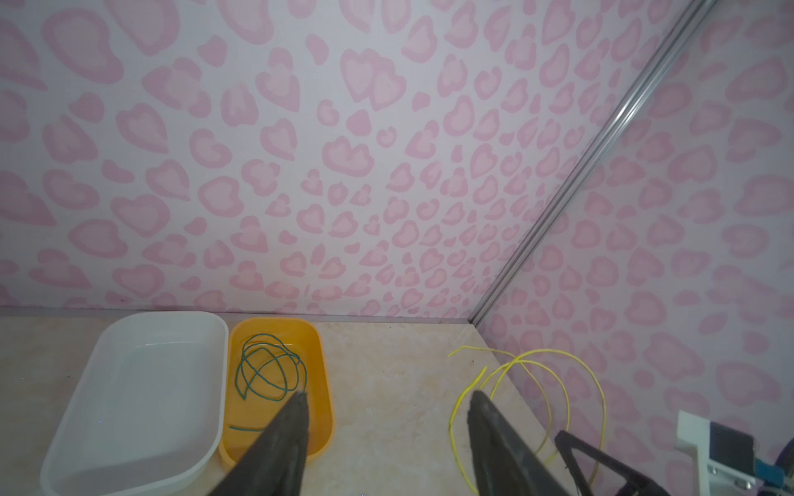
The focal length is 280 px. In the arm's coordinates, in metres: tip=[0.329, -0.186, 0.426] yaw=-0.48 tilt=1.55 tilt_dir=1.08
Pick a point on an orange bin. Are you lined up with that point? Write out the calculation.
Orange bin: at (324, 387)
Where the gripper would land if it went straight down: below the picture
Offset right in the picture ≈ 0.042 m
Offset up in the picture ≈ 0.269 m
Picture right, in the arm's axes = (cos(yaw), sin(yaw)) = (cos(-0.48), sin(-0.48)) = (0.887, -0.462)
Picture up, in the arm's axes = (-sin(yaw), cos(yaw)) = (0.462, 0.887)
Move = offset right * picture right + offset up * picture up = 0.042 * (0.887, -0.462) + 0.269 * (0.462, 0.887) = (0.162, 0.219) m
Target = tip + move = (0.329, -0.186) + (0.162, 0.219) = (0.491, 0.033) m
Length of the move = sqrt(0.162^2 + 0.219^2) = 0.272 m
Lined up (within 0.02 m)? 0.272 >= 0.02, so no
